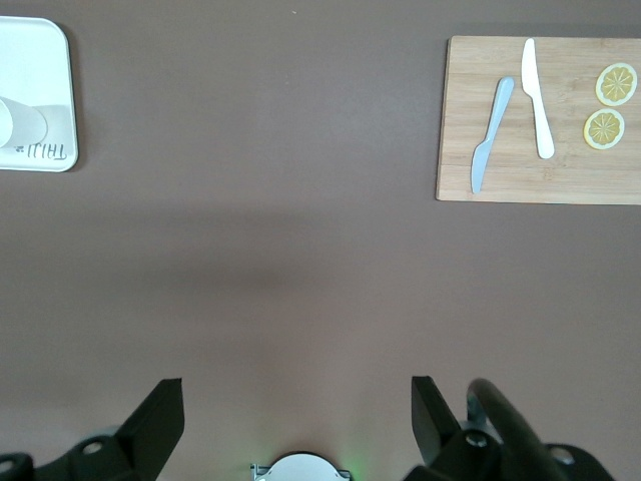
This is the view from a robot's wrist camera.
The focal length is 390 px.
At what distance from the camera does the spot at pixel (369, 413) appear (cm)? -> Approx. 70.0 cm.
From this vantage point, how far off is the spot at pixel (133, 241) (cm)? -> Approx. 64.0 cm.
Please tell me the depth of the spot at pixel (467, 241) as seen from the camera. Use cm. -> Approx. 62.9 cm.
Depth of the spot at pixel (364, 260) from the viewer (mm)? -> Approx. 639 mm.
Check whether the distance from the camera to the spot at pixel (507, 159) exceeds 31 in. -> No.
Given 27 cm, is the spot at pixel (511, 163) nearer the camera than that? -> No.
